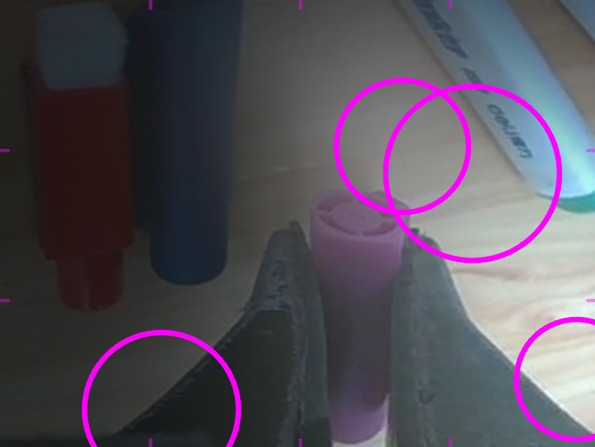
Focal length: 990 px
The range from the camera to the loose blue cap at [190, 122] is 12.9 centimetres.
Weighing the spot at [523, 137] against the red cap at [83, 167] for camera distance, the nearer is the red cap at [83, 167].
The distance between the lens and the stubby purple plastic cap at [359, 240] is 12.1 centimetres.
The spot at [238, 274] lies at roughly 15.6 centimetres from the camera.
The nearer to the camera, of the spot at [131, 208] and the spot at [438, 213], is the spot at [131, 208].
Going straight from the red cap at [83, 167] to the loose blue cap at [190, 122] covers 1.5 centimetres.
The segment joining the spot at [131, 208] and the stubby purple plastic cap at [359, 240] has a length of 3.1 centimetres.
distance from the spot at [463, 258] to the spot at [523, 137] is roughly 2.8 centimetres
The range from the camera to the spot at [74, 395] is 15.7 centimetres.
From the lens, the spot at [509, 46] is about 13.9 centimetres away.
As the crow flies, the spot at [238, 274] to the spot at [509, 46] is 5.4 centimetres.
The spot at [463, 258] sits 16.8 centimetres from the camera.
